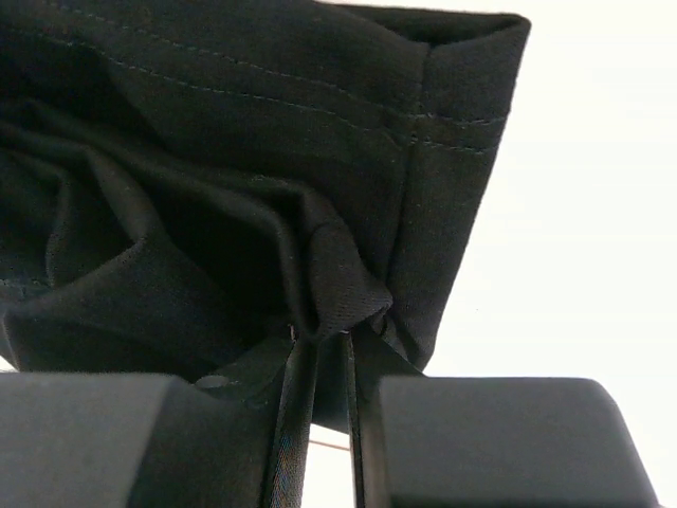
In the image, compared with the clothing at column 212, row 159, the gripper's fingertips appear lower.
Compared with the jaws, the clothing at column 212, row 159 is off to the left.
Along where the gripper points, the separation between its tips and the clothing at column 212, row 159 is 1.8 centimetres.
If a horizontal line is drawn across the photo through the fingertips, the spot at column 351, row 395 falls below it.
